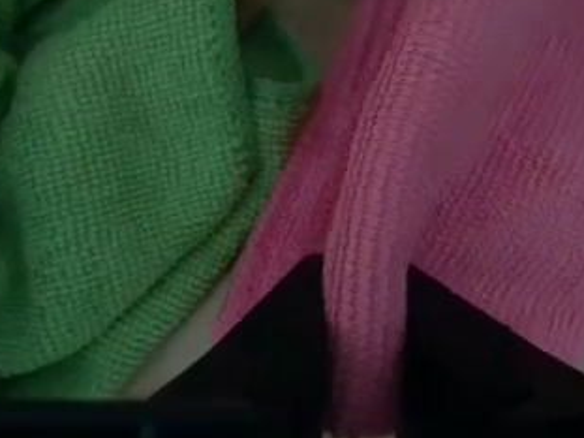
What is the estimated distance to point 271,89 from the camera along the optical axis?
0.434 ft

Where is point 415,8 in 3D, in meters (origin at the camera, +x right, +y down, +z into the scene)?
(0.020, -0.034, 0.095)

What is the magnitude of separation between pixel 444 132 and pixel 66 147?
0.076m

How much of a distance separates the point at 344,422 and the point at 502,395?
2.7cm

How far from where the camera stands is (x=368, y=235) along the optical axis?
3.35 inches

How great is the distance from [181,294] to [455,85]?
78 millimetres

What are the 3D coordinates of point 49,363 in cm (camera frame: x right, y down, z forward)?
(-5.1, 3.0, 13.0)

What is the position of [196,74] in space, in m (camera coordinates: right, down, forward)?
(-0.020, -0.030, 0.126)

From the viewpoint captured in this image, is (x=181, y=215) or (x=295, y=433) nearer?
(x=295, y=433)

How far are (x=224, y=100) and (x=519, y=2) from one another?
0.061 metres

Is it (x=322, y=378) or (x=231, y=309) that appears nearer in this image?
(x=322, y=378)

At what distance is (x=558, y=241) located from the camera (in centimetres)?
12.3

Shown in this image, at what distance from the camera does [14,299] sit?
0.127 metres

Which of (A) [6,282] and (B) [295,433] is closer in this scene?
(B) [295,433]

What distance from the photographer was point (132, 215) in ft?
0.426

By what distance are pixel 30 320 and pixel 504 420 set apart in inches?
3.97

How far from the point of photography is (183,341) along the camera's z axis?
5.64 inches

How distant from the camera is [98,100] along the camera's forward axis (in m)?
0.127

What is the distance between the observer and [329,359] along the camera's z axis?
8.2 centimetres

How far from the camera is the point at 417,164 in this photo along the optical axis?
9.0 centimetres

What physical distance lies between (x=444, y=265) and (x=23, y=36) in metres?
0.112
